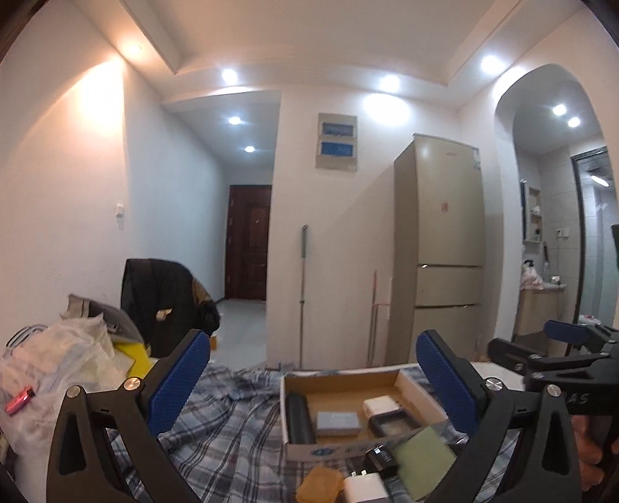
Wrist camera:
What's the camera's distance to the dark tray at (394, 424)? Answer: 30.6 cm.
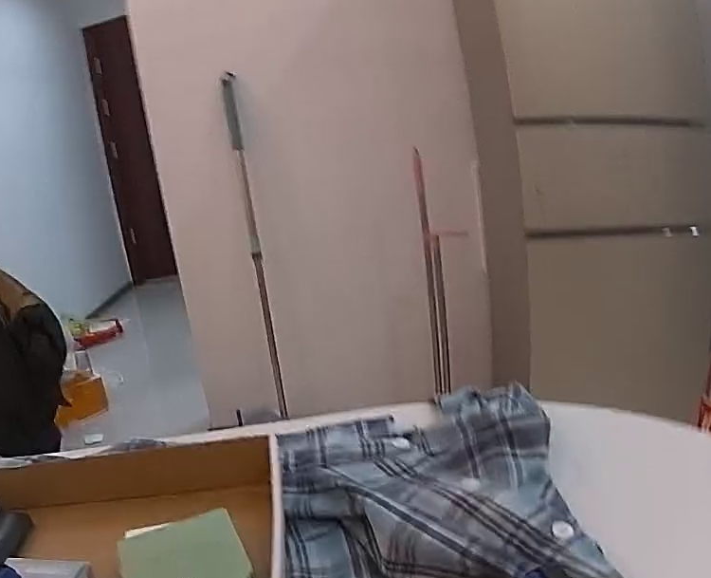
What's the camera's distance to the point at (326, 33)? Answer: 160.6 cm.
